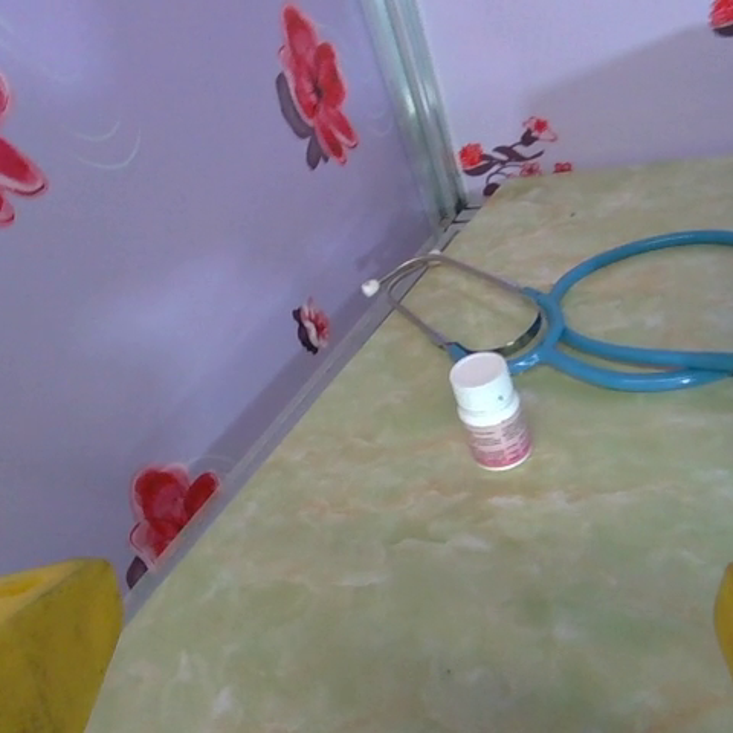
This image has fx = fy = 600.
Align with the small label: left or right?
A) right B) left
A) right
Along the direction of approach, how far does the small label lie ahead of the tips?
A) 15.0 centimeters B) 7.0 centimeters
A) 15.0 centimeters
